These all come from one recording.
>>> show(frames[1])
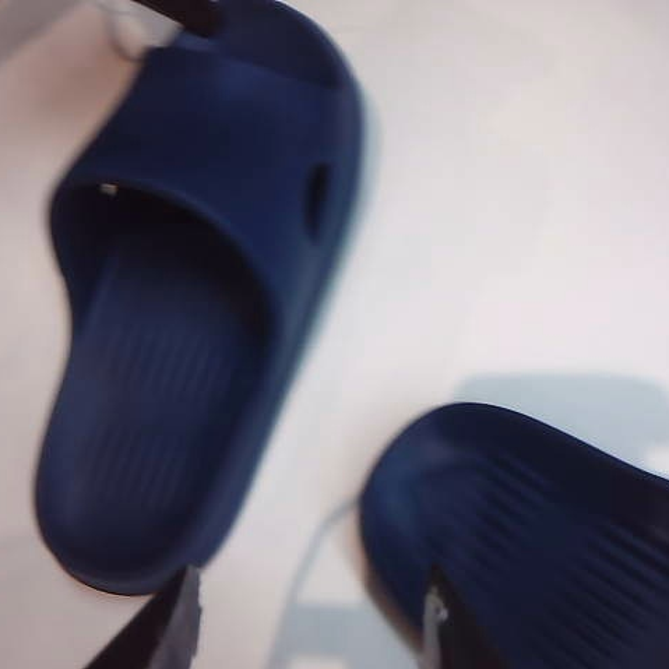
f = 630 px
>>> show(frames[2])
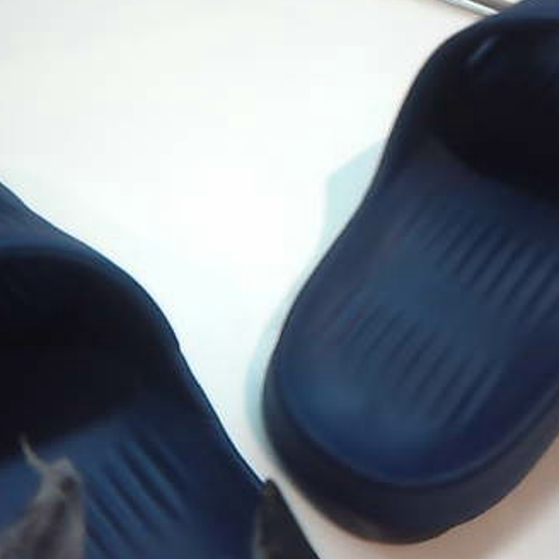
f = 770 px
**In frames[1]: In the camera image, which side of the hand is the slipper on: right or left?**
left

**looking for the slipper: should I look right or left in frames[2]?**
right

